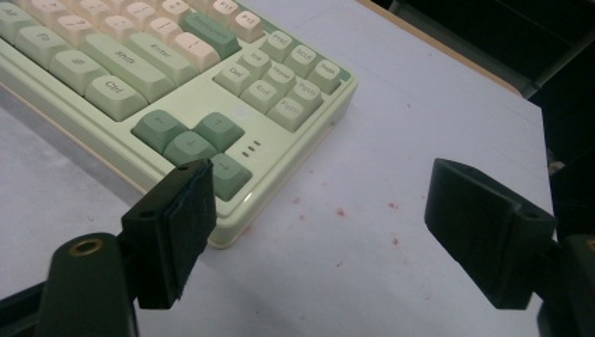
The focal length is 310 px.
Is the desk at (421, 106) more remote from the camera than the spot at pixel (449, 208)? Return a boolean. true
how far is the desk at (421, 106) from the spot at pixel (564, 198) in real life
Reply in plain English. The desk at (421, 106) lies at a distance from the spot at pixel (564, 198) of about 103.8 cm.
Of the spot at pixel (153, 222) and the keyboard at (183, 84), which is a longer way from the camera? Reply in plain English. Between the spot at pixel (153, 222) and the keyboard at (183, 84), the object deeper in the scene is the keyboard at (183, 84).
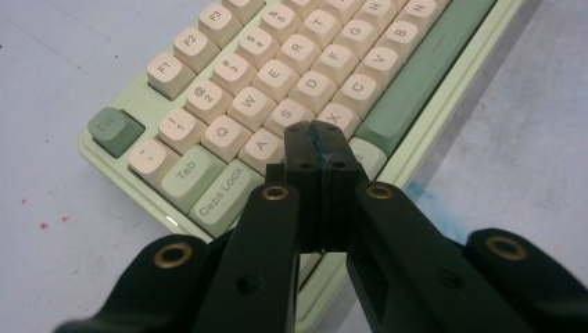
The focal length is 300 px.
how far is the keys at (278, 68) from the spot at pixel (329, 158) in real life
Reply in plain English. The keys at (278, 68) lies at a distance from the spot at pixel (329, 158) of about 7.6 cm.
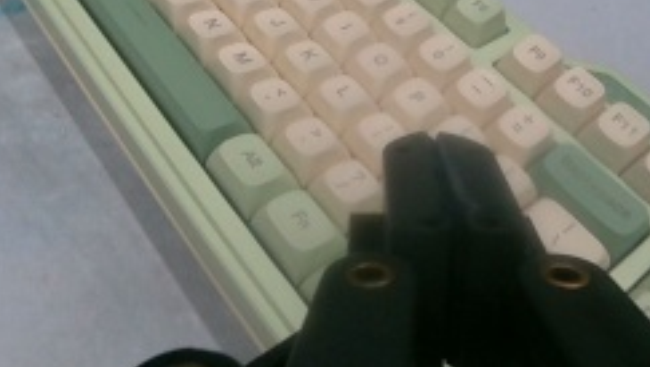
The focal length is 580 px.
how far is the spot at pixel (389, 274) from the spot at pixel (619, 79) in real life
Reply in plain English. The spot at pixel (389, 274) lies at a distance from the spot at pixel (619, 79) of about 16.6 cm.
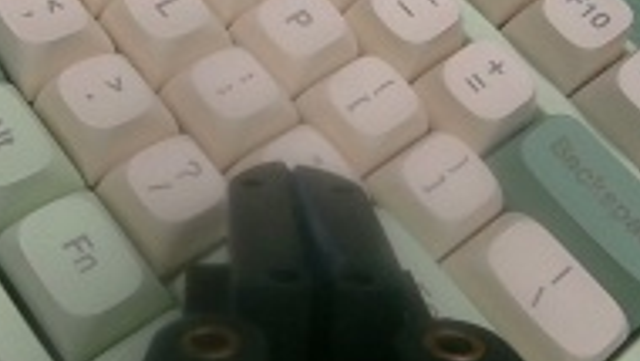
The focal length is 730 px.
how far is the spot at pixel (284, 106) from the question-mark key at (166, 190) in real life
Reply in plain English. The spot at pixel (284, 106) lies at a distance from the question-mark key at (166, 190) of about 2.6 cm.
